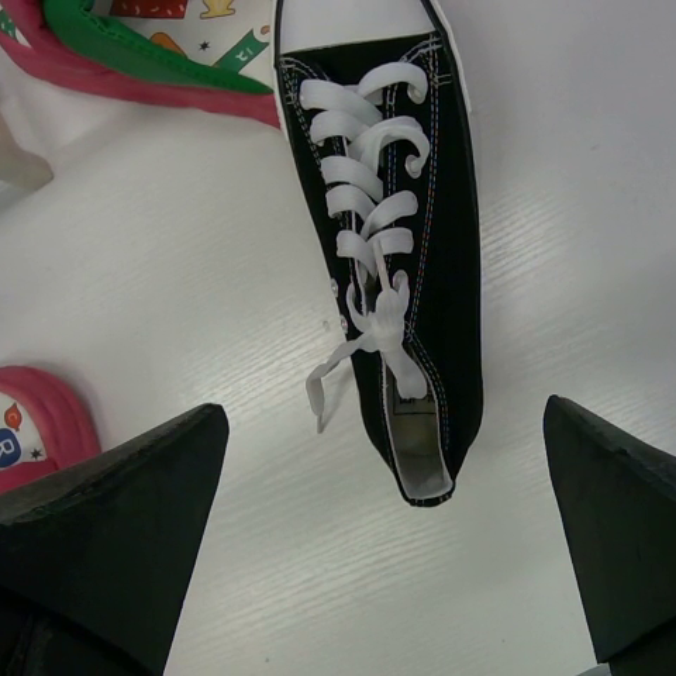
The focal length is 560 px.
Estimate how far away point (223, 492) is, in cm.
32.8
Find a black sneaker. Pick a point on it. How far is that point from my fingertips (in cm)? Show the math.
Where the fingertips would meet: pixel (383, 414), depth ≈ 14.9 cm
Black sneaker: pixel (373, 106), depth ≈ 22.8 cm
Forward = object depth - fingertip depth = 22.8 - 14.9 = 7.9 cm
Right of the fingertips ≈ -0.7 cm
Down from the fingertips ≈ -11.6 cm
Total distance = √(forward² + right² + down²) = √(7.9² + (-0.7)² + (-11.6)²) = 14.1 cm
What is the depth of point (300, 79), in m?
0.233
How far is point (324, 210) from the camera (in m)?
0.234
